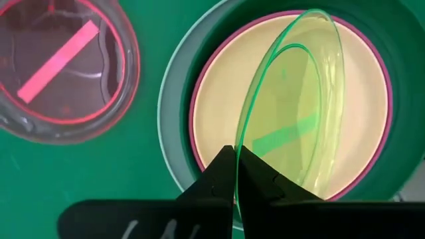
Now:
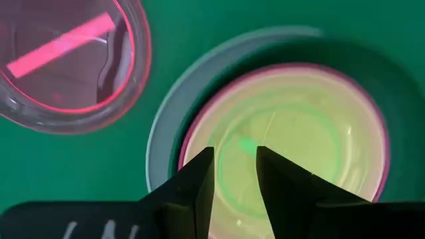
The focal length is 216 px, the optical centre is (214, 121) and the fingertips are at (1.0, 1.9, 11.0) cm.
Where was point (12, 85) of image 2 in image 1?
[23, 109]
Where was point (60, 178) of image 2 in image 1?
[88, 183]
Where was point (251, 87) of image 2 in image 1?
[238, 42]
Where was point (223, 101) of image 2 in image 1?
[214, 63]
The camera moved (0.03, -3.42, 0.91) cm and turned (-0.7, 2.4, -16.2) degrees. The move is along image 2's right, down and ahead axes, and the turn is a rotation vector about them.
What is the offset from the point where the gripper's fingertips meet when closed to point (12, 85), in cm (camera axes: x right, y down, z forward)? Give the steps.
In image 1: (23, 109)
Lens distortion: small
Corrected for the turn = (23, 109) rotated by (0.7, -2.4, 16.2) degrees = (18, 50)
Shift in y = 50 - 85 = -35 px
Pixels from centre = 50 - 121 = -71 px
Depth = (focal length * move down - pixels from centre * move ahead) / shift = (216 * (-3.42) - (-71) * 0.91) / (-35) = (-738.72 - (-64.61)) / (-35) = -674.11 / (-35) = 19.3 cm
Right of the camera ~ -18.3 cm
Down from the camera ~ -3.3 cm
Offset = (right, down, depth) - fingertips = (-18.3, -3.3, 19.3) - (1.0, 1.9, 11.0) = (-19.3, -5.2, 8.3) cm
Between the fingers? no
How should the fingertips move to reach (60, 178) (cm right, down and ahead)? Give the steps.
In image 1: (88, 183)
Lens distortion: small
Corrected for the turn = (88, 183) rotated by (0.7, -2.4, 16.2) degrees = (64, 142)
Shift in y = 142 - 178 = -36 px
Pixels from centre = 142 - 121 = 21 px
Depth = (focal length * move down - pixels from centre * move ahead) / shift = (216 * (-3.42) - 21 * 0.91) / (-36) = (-738.72 - 19.11) / (-36) = -757.83 / (-36) = 21.1 cm
Right of the camera ~ -15.3 cm
Down from the camera ~ 5.7 cm
Offset = (right, down, depth) - fingertips = (-15.3, 5.7, 21.1) - (1.0, 1.9, 11.0) = (-16.3, 3.8, 10.1) cm
Between the fingers? no
